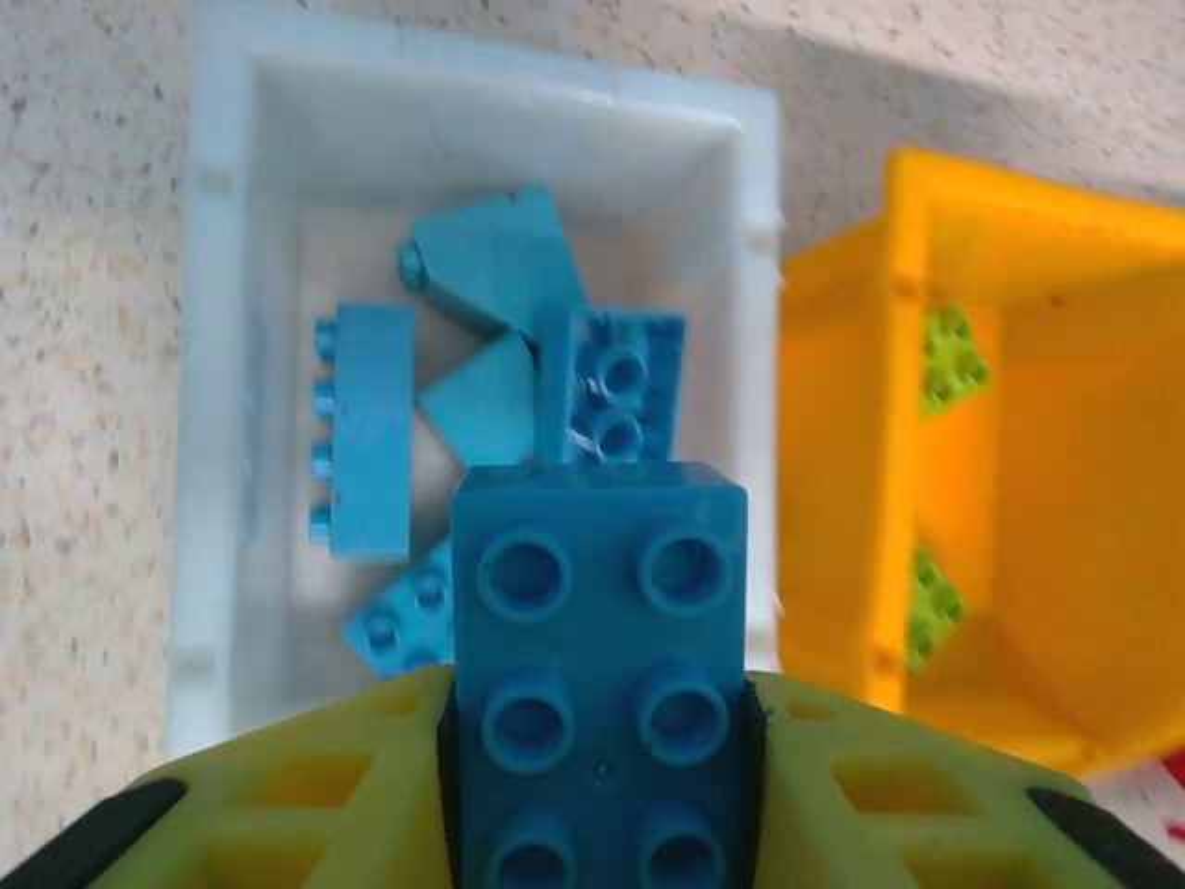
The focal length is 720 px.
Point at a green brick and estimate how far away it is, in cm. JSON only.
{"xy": [956, 371], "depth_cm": 24.6}
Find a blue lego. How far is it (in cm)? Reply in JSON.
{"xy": [598, 575], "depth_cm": 7.6}
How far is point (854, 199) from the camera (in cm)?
26.0
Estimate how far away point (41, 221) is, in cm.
19.0
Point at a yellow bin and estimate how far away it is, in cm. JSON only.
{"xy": [1043, 489], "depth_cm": 24.9}
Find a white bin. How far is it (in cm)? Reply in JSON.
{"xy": [339, 128], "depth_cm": 16.1}
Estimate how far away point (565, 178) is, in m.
0.186
